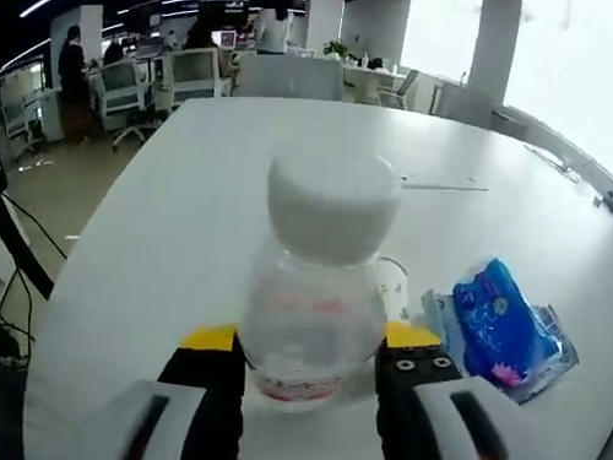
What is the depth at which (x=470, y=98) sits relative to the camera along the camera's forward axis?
5.719ft

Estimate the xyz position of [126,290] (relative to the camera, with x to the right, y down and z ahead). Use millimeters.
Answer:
(-181, 64, 211)

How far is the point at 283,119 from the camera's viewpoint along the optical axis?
0.64m

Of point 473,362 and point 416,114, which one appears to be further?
point 416,114

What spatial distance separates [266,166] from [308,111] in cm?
40.7

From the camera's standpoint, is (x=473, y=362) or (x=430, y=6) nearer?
(x=473, y=362)

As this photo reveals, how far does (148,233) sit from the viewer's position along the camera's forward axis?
274 mm

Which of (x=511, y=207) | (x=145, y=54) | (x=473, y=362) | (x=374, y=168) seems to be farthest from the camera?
(x=145, y=54)

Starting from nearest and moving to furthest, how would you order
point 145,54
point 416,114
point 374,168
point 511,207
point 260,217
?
point 374,168 < point 260,217 < point 511,207 < point 416,114 < point 145,54

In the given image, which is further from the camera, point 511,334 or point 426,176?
point 426,176

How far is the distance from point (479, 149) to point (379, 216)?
3.060 feet

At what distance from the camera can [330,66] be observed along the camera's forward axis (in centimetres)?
91.3

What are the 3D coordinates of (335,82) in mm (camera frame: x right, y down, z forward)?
(119, -608, 946)

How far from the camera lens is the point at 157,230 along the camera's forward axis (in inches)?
11.12

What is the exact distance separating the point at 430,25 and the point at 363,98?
1808 mm

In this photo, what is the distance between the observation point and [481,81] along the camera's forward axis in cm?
216.4

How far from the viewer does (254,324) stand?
0.254 ft

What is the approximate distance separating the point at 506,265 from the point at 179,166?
21.71 inches

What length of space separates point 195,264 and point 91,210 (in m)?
1.83

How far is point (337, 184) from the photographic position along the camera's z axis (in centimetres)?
5.6

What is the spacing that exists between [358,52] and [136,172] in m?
6.18

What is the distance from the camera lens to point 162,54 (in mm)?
2295

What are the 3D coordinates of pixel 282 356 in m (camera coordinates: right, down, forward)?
(-0.008, 0.041, 0.076)
